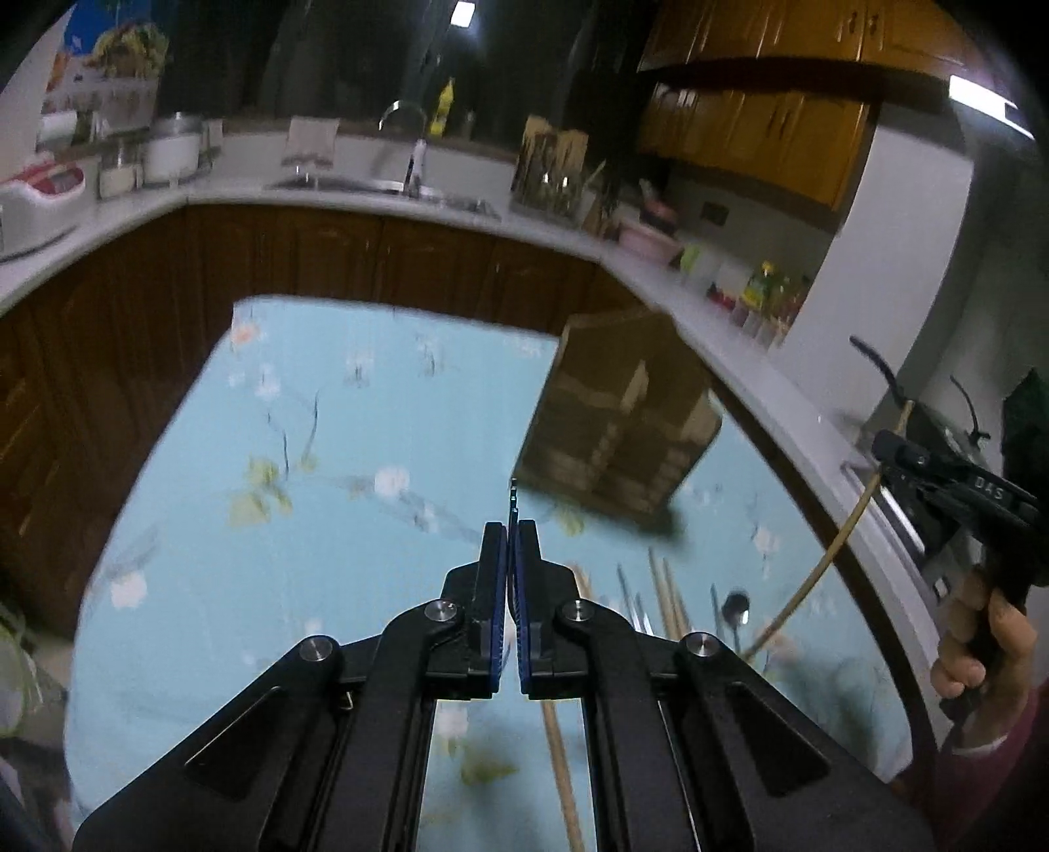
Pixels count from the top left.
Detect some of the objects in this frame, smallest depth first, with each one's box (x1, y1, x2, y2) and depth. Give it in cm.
- metal spoon: [721, 589, 750, 655], 30.4 cm
- wooden knife block: [514, 309, 721, 524], 30.5 cm
- yellow bottle: [429, 78, 454, 137], 131.7 cm
- silver faucet: [378, 100, 427, 198], 136.5 cm
- metal sink: [266, 174, 500, 220], 138.3 cm

